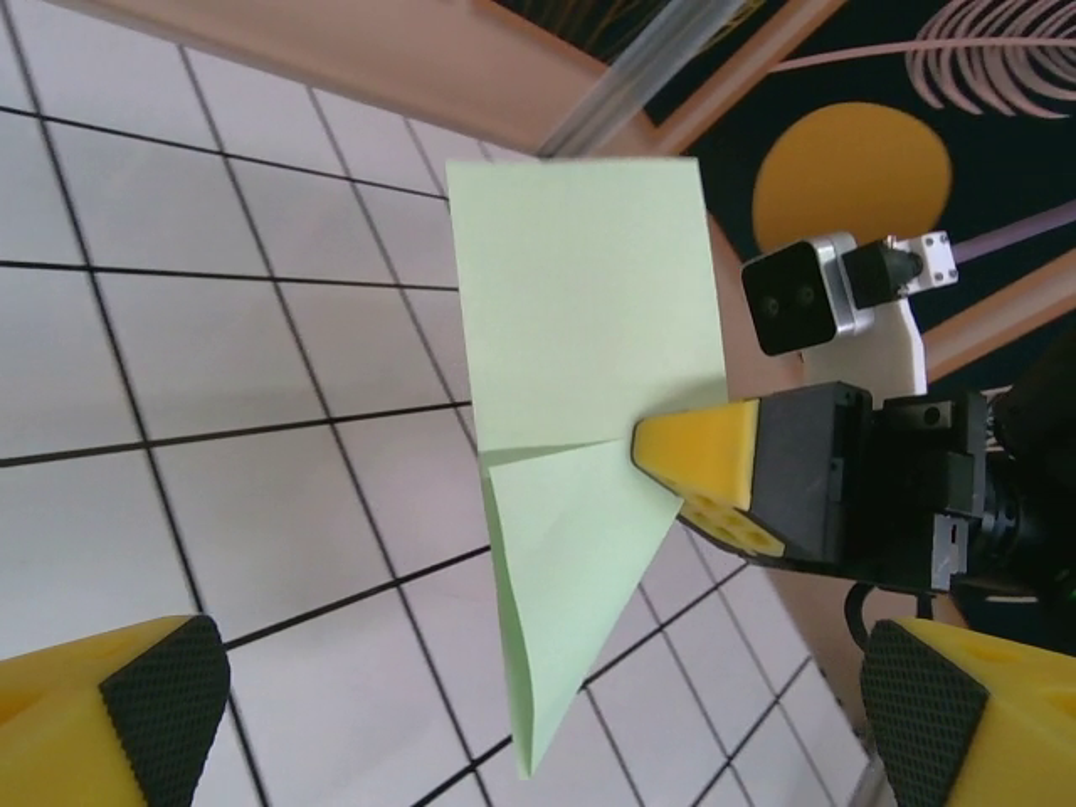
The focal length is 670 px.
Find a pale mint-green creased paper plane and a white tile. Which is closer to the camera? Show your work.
Pale mint-green creased paper plane: pixel (592, 332), depth ≈ 21.9 cm
White tile: pixel (345, 718), depth ≈ 30.4 cm
Compare the depths: 21.9 < 30.4
Closer: pale mint-green creased paper plane
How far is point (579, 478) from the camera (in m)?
0.212
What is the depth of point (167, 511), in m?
0.298
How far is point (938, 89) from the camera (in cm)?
59.9
